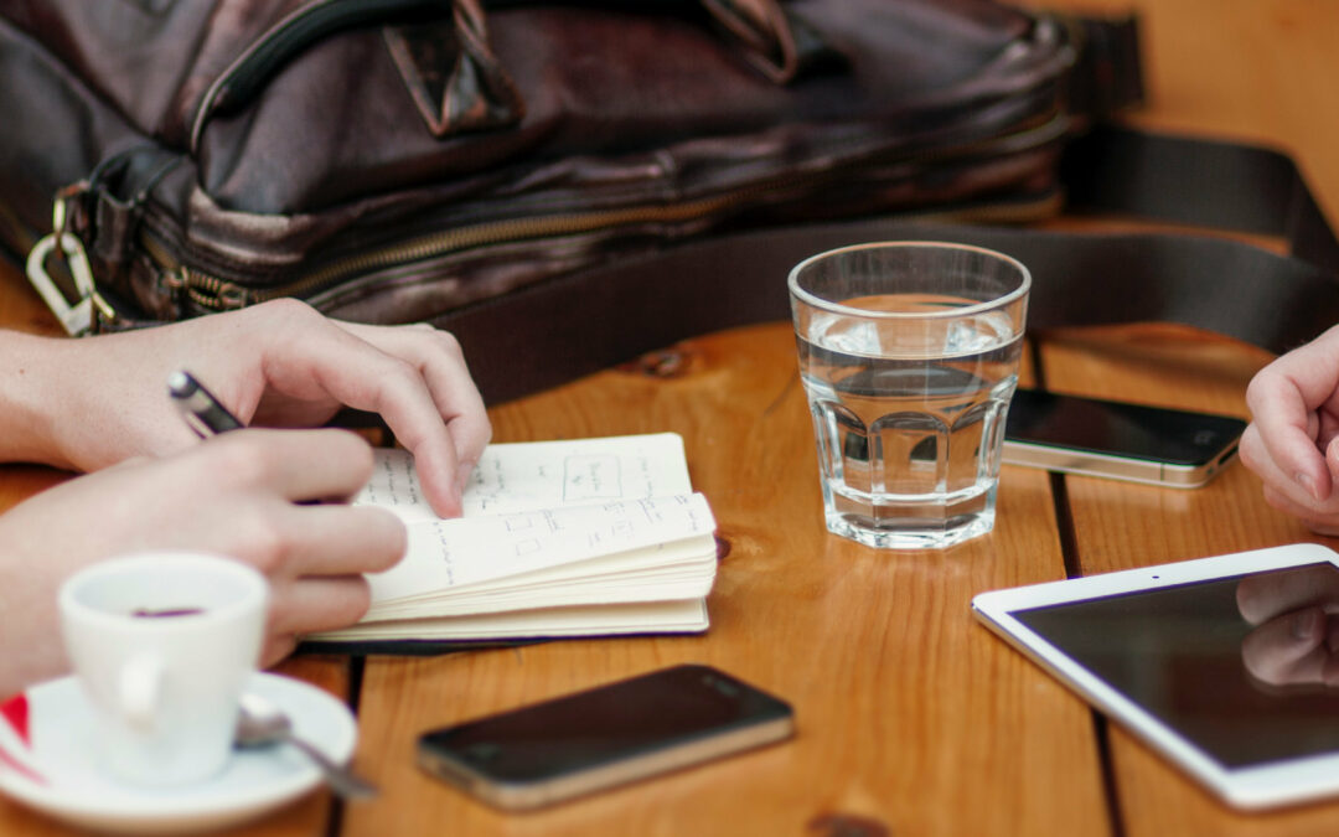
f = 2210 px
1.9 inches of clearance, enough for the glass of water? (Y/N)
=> N
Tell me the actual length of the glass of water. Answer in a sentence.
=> Taking its longest dimension, the glass of water measures about 4.0 inches.
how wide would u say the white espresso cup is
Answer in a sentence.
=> For the white espresso cup, the width is 2.3 inches.
